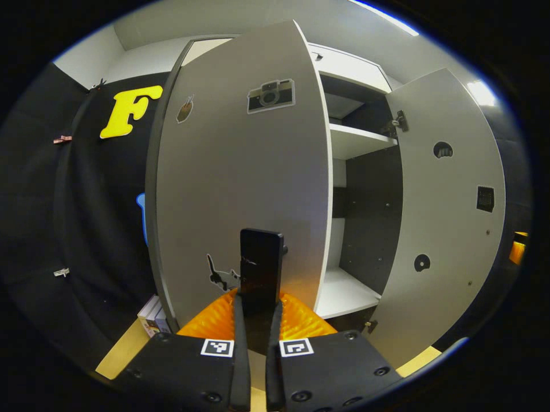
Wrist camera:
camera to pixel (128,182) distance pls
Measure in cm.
It's roughly 15.7 centimeters from the lens.
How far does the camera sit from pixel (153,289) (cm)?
Looks like 17.1 centimeters.
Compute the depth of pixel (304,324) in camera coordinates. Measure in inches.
About 3.1 inches from the camera.
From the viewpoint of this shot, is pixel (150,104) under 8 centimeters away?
no
